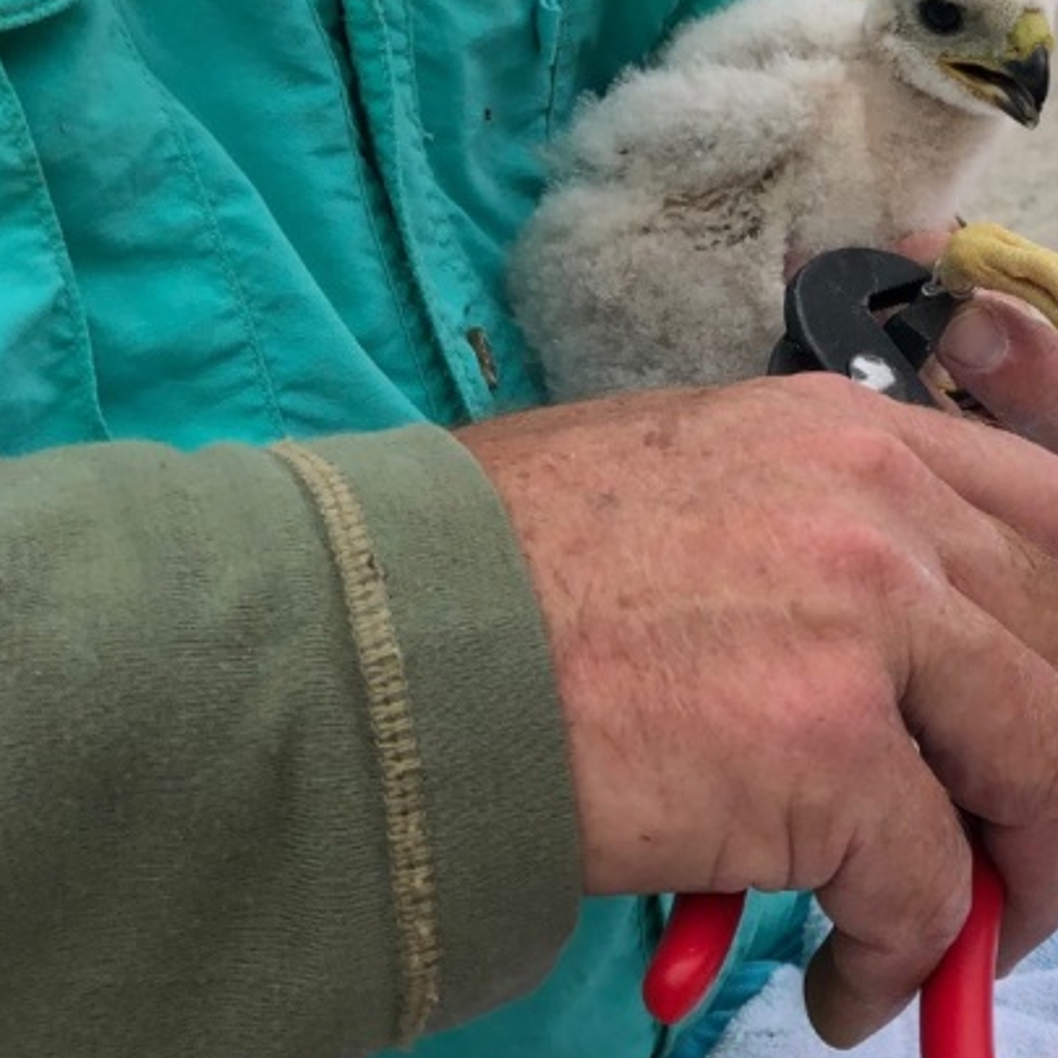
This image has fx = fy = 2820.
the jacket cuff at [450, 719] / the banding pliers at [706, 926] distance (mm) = 68
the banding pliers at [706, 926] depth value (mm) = 443
